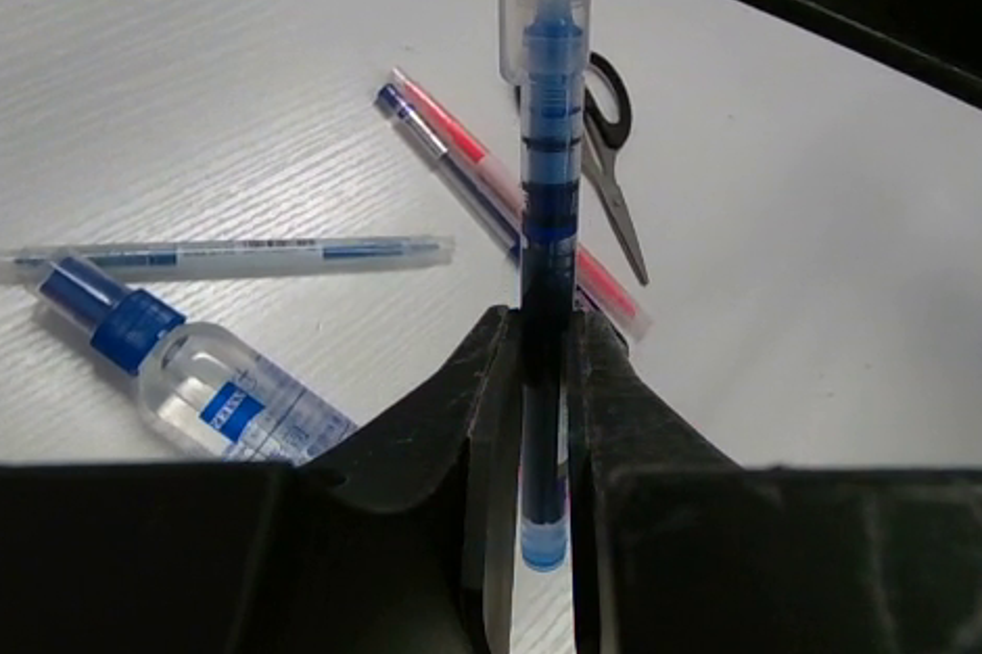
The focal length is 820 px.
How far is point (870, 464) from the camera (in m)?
0.403
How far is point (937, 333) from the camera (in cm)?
45.1
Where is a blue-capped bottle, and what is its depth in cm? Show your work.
Position in the image: (207, 389)
Edge pixels: (147, 421), (215, 326)
Apparent size = √((215 − 147)² + (421 − 326)²) = 117 px
True size ≈ 3.4 cm
Depth = focal length × true size ÷ apparent size = 820 × 3.4 ÷ 117 = 23.8 cm
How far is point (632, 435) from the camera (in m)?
0.087
